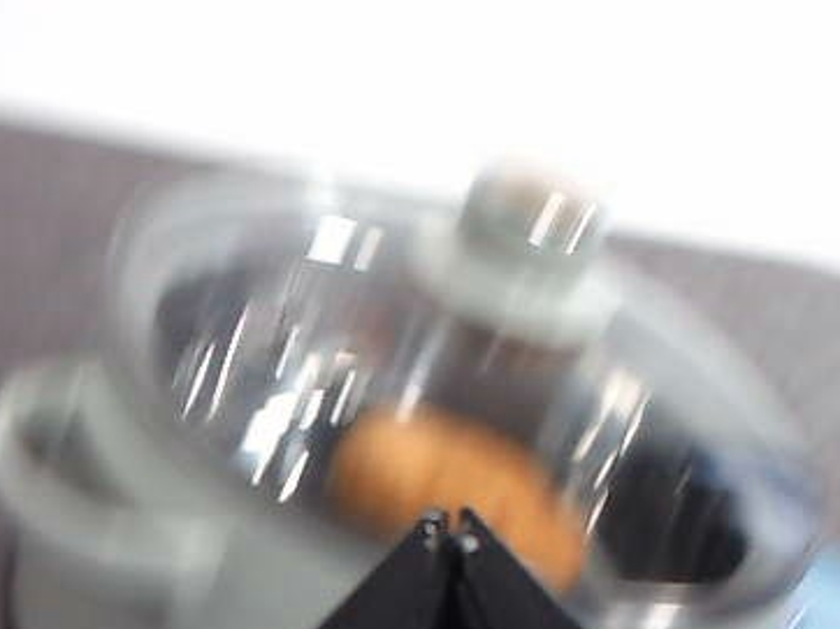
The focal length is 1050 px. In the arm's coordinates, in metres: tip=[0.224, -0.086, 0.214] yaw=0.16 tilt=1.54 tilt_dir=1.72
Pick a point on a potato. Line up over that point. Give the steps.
Potato: pixel (446, 479)
Going straight down, the gripper lands: below the picture
Offset right in the picture: about 0.031 m
Offset up in the picture: about 0.193 m
Picture right, in the arm's axes = (cos(yaw), sin(yaw)) = (cos(0.16), sin(0.16)) = (0.987, 0.159)
Picture up, in the arm's axes = (-sin(yaw), cos(yaw)) = (-0.159, 0.987)
Move = offset right * picture right + offset up * picture up = 0.031 * (0.987, 0.159) + 0.193 * (-0.159, 0.987) = (0.000, 0.195) m
Target = tip + move = (0.224, -0.086) + (0.000, 0.195) = (0.224, 0.109) m
Length of the move = sqrt(0.000^2 + 0.195^2) = 0.195 m
Lined up to begin with (within 0.02 m)? 0.195 >= 0.02, so no
